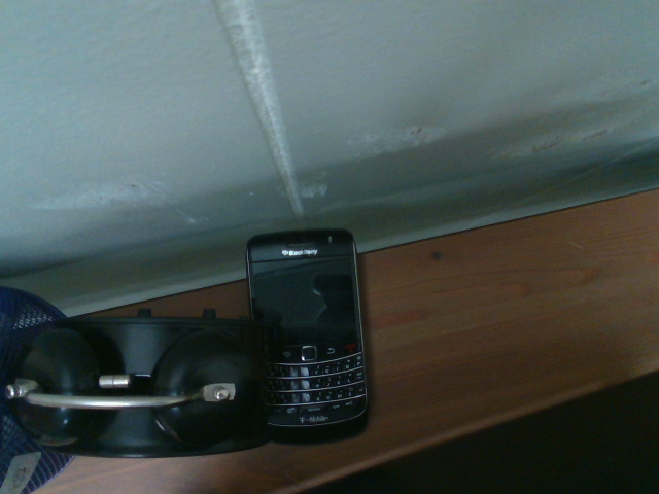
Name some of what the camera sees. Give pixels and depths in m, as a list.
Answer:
- black keypad phone (307,329): 0.333 m

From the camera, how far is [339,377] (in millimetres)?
333

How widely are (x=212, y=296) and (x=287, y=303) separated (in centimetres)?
4.4

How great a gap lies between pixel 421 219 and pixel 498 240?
0.378ft

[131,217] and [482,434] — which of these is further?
[482,434]

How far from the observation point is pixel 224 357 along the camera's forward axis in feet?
0.778

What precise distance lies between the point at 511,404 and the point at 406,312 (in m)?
0.077

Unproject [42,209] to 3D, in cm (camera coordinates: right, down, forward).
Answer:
(-10.1, -1.1, 22.1)

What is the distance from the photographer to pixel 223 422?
234 millimetres

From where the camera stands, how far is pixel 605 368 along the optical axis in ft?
1.155

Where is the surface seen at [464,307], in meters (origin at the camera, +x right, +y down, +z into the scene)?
(0.075, 0.037, 0.351)

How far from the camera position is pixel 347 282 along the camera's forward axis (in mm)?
337

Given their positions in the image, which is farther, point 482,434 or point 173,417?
point 482,434

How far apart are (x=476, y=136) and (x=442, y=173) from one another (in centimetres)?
6.1

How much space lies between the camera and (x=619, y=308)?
13.94 inches

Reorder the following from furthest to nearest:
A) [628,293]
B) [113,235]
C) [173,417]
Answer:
[628,293]
[113,235]
[173,417]

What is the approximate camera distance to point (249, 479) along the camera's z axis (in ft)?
1.122

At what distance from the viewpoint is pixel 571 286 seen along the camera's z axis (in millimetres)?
354
